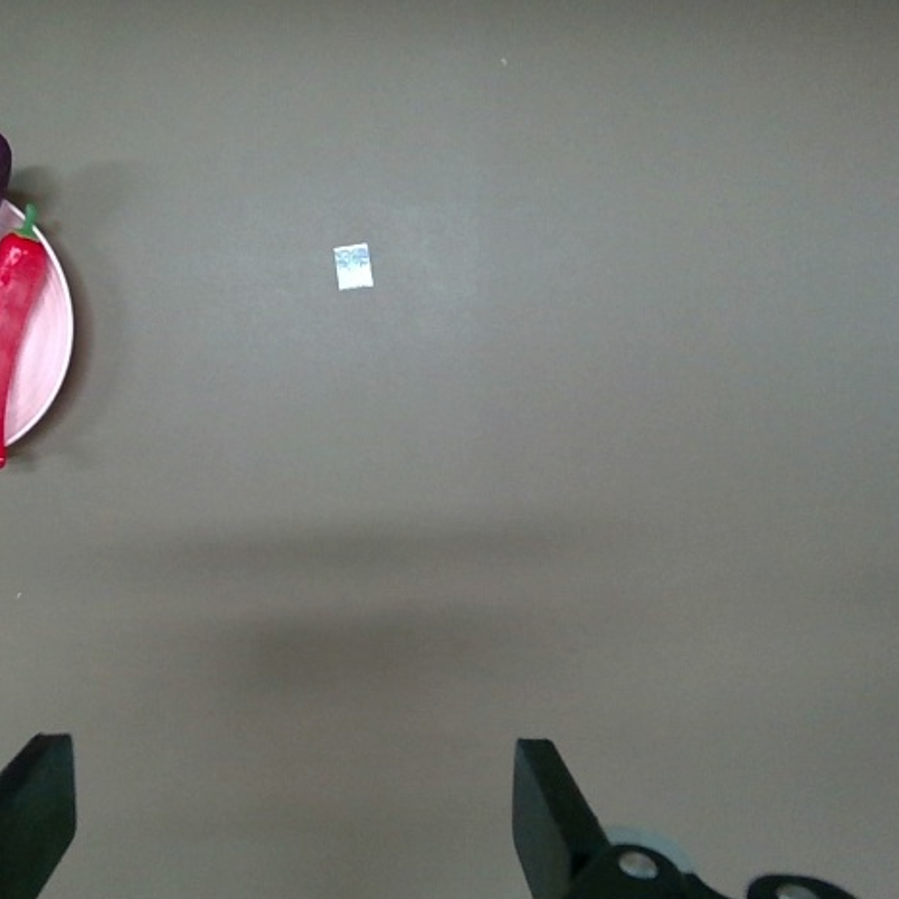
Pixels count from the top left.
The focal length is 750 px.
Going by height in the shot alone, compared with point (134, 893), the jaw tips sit higher.
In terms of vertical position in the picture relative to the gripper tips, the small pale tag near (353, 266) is further up.
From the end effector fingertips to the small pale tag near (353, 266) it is 41.8cm.
